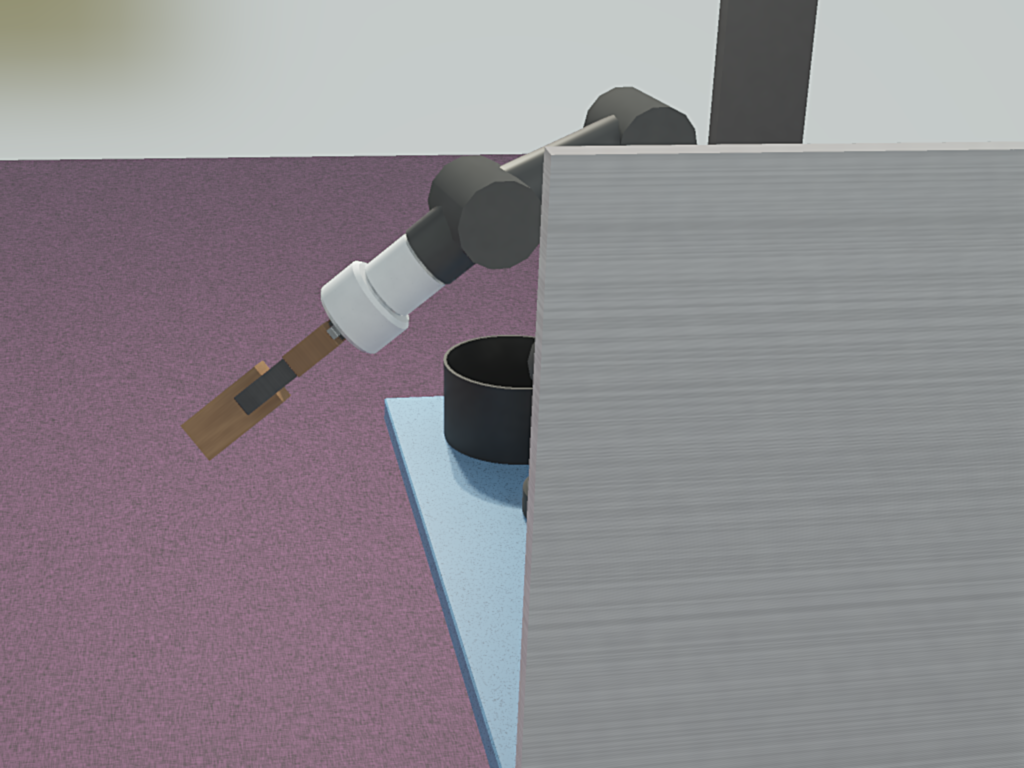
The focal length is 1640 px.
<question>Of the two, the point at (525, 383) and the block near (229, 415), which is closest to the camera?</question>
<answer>The block near (229, 415).</answer>
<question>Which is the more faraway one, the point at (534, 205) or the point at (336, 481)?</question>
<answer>The point at (336, 481).</answer>
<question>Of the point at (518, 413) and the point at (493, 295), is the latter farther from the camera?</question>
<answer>Yes.</answer>
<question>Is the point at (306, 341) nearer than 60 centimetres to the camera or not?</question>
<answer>No.</answer>
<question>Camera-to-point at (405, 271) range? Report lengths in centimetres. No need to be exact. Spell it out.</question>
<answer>One hundred fifty centimetres.</answer>
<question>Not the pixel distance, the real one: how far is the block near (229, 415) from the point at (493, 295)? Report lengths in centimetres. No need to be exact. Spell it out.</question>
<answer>Three hundred thirty-eight centimetres.</answer>
